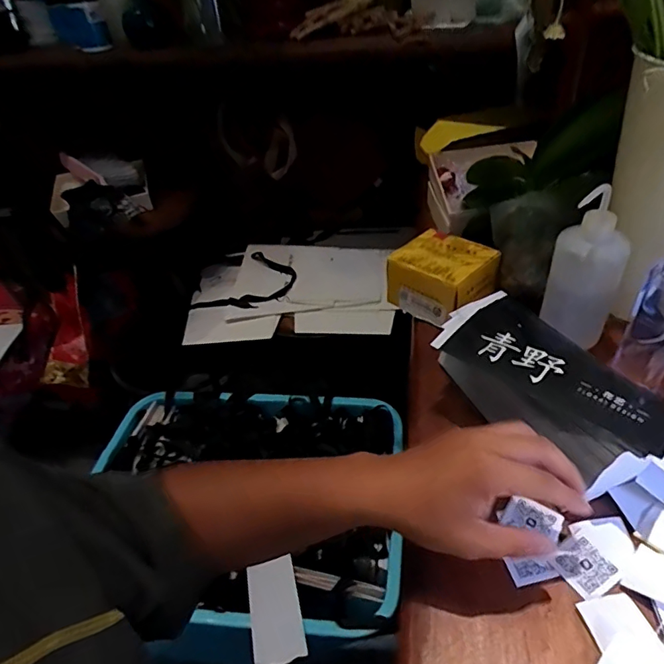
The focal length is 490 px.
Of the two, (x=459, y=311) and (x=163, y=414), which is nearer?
(x=459, y=311)

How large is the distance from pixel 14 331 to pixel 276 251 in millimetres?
772

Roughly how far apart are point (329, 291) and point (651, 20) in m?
0.738

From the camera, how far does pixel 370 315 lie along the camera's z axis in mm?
1042

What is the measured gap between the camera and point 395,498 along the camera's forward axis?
1.216 ft

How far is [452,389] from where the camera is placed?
55.8 cm

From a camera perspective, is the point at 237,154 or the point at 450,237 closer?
the point at 450,237

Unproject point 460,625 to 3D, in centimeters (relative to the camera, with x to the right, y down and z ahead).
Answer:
(10.0, 22.7, 37.7)

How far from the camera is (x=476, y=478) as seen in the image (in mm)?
343

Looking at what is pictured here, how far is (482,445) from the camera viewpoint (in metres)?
0.356

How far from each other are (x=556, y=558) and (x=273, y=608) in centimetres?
50.0

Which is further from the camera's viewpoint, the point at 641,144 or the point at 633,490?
the point at 641,144

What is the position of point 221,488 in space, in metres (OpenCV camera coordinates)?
(-0.095, 0.134, 0.416)

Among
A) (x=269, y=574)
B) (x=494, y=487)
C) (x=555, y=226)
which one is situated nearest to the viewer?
(x=494, y=487)

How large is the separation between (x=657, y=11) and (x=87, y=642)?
2.126 feet

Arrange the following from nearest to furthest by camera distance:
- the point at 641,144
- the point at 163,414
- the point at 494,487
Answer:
1. the point at 494,487
2. the point at 641,144
3. the point at 163,414

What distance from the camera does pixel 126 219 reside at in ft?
3.088

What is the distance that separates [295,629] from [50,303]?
4.032 ft

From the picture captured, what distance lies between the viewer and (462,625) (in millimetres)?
377

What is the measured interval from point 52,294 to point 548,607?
152.5 cm

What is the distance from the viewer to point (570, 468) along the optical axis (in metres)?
0.371

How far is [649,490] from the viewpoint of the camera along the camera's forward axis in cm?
43.8

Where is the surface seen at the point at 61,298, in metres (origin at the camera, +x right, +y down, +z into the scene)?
(-0.805, -0.100, 1.451)
